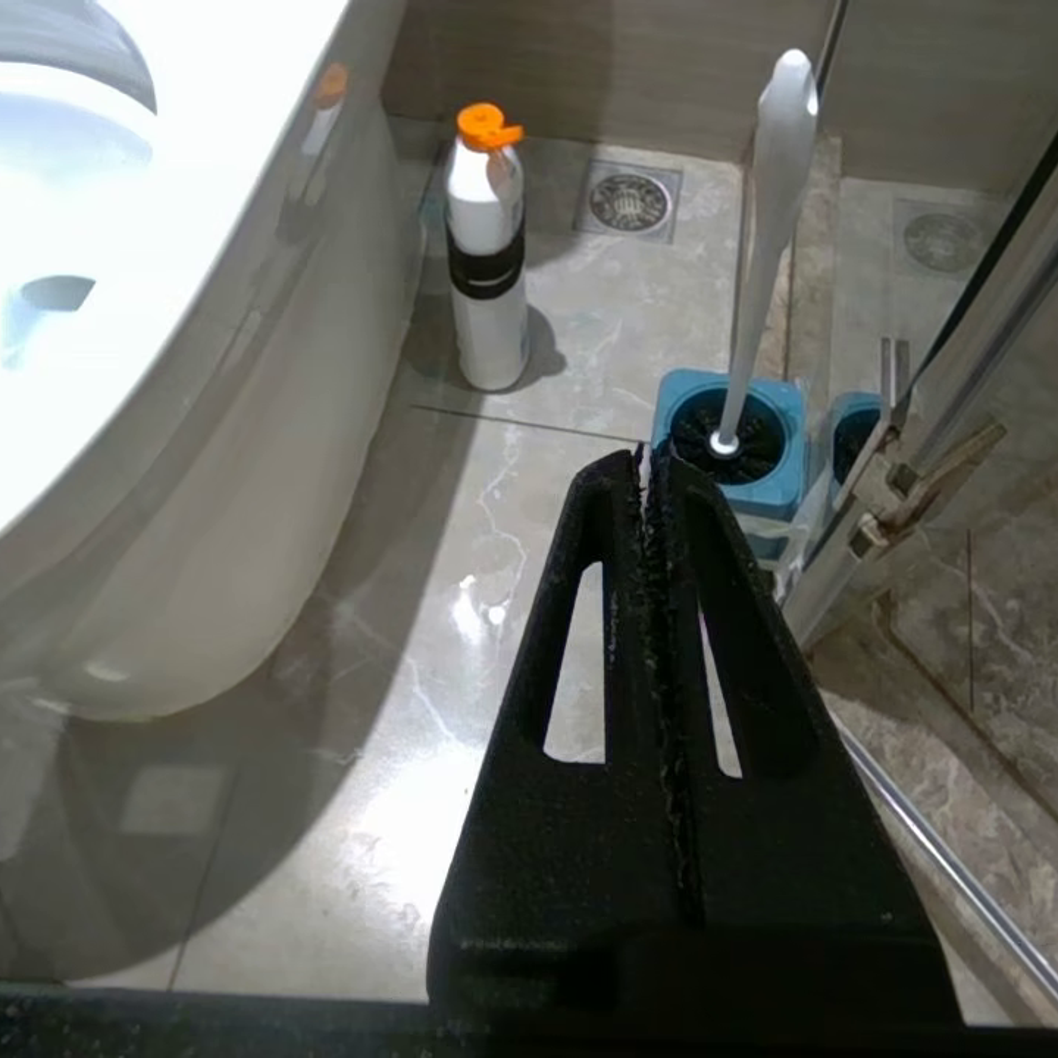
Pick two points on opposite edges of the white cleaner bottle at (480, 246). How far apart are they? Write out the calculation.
Real size ≈ 5.5 cm
Edges: (448, 248), (523, 245)
Size in pixels = √((523 - 448)² + (248 - 245)²) = 75 px
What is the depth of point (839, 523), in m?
0.53
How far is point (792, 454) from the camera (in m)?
0.61
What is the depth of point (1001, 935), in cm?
59.2
